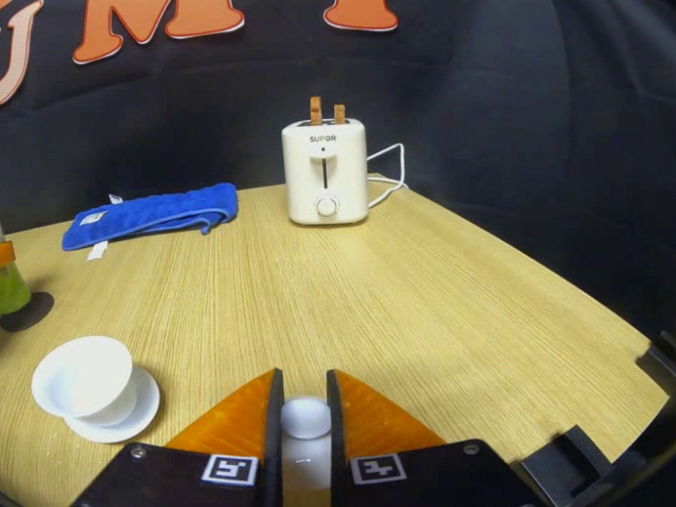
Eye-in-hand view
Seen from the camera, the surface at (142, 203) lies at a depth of 535 mm.
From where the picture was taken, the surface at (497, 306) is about 275 mm away.
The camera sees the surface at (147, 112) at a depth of 498 mm.
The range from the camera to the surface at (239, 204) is 612 mm.
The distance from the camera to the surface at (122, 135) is 505 mm.
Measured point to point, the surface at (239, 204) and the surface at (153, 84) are 353 mm apart.
